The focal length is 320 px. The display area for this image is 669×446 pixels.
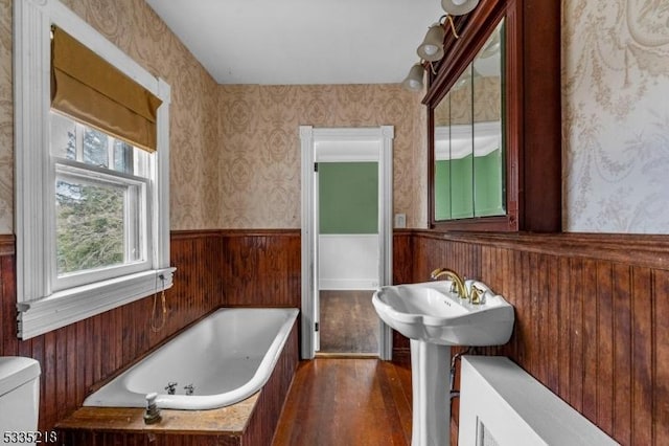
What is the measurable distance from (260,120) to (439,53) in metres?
1.74

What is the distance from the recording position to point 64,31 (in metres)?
1.29

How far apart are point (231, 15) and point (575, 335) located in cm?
223

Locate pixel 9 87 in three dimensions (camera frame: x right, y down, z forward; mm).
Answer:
(-1115, -465, 1104)

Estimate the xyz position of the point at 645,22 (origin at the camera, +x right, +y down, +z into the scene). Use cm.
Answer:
(71, -46, 73)

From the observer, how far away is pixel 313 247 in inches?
112

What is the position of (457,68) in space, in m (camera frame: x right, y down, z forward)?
(0.63, -0.80, 1.66)

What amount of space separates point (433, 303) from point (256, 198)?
1811 millimetres

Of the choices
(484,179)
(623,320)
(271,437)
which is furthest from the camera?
(271,437)

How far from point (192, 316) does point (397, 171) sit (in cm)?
202

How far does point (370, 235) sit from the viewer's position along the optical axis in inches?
216

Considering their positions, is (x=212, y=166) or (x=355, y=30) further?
(x=212, y=166)

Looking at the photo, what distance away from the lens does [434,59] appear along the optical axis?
1550mm

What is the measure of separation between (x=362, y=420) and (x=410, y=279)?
121 centimetres

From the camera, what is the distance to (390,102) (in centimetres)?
282

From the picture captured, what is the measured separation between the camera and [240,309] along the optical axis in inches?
110

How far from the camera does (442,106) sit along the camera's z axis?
1.93m

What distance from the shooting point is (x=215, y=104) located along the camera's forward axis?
2.79 meters

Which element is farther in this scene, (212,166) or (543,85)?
(212,166)

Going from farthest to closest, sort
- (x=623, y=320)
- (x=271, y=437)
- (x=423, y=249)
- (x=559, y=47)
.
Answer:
1. (x=423, y=249)
2. (x=271, y=437)
3. (x=559, y=47)
4. (x=623, y=320)

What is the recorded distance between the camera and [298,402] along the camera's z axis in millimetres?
2166

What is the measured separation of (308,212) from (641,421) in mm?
2343
